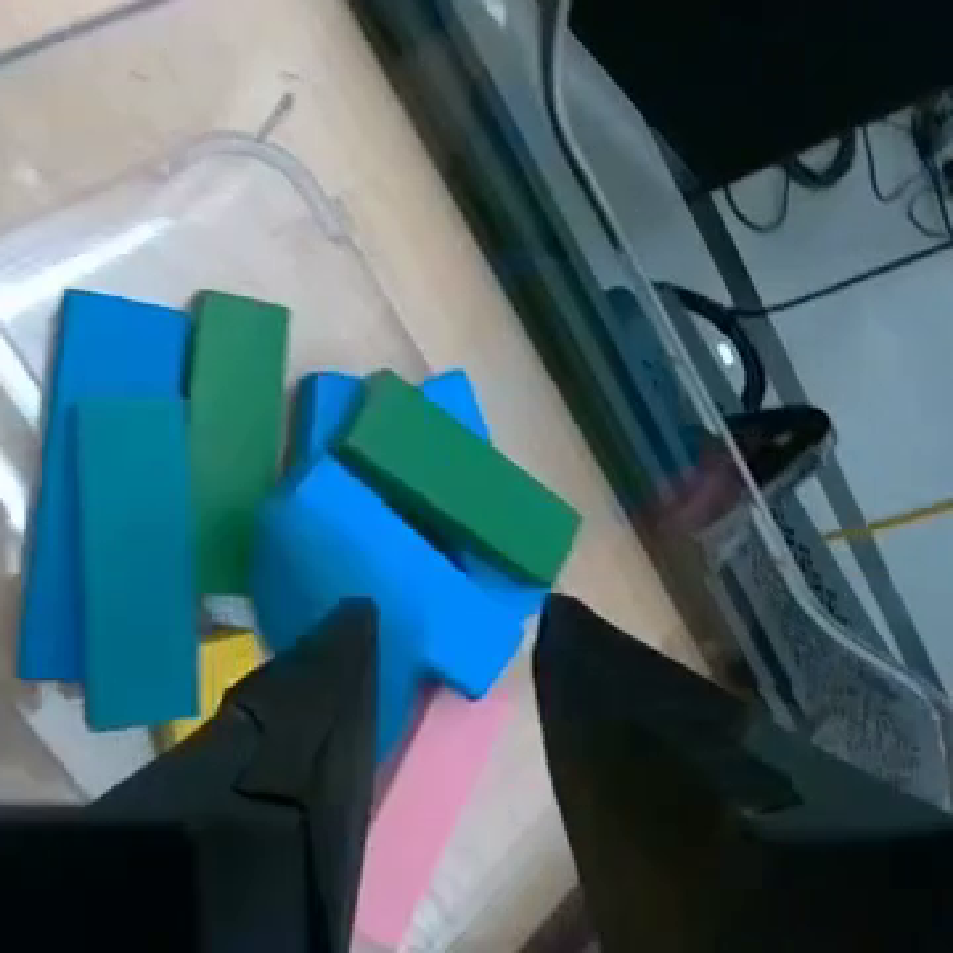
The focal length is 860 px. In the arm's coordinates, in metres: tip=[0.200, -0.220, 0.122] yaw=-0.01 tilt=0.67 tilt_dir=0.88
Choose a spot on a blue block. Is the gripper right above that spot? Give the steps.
Blue block: at (131, 427)
Going straight down, the gripper lands at: (225, 613)
Offset right in the image ~ -0.027 m
Offset up in the image ~ 0.041 m
Image right, in the arm's axes = (cos(yaw), sin(yaw)) = (cos(-0.01), sin(-0.01)) = (1.000, -0.010)
Image up, in the arm's axes = (-sin(yaw), cos(yaw)) = (0.010, 1.000)
Move = offset right * image right + offset up * image up = -0.027 * (1.000, -0.010) + 0.041 * (0.010, 1.000) = (-0.027, 0.041) m
Target = tip + move = (0.200, -0.220) + (-0.027, 0.041) = (0.173, -0.179) m
Length of the move = sqrt((-0.027)**2 + 0.041**2) = 0.049 m
Lined up (within 0.02 m)? 0.049 >= 0.02, so no
